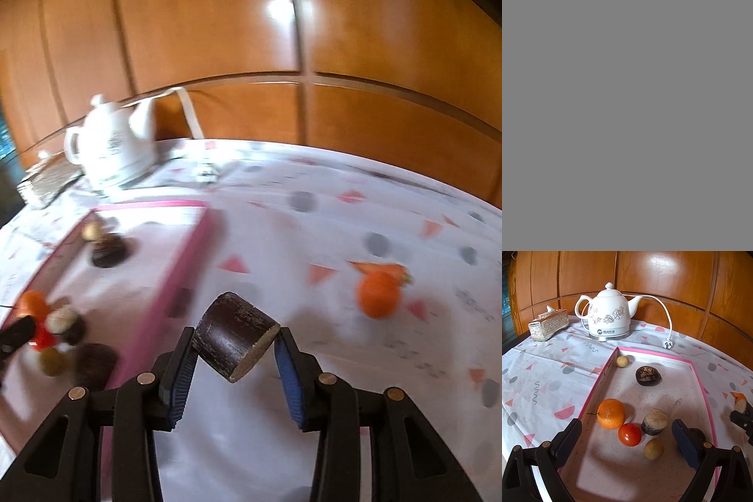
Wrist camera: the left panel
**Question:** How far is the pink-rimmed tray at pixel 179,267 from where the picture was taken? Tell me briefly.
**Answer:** Roughly 18.9 cm.

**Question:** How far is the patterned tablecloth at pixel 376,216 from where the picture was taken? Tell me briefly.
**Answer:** 24.6 cm from the camera.

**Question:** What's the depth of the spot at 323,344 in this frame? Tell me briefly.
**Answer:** The depth is 16.1 cm.

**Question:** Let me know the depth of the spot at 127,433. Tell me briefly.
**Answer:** Its depth is about 4.4 cm.

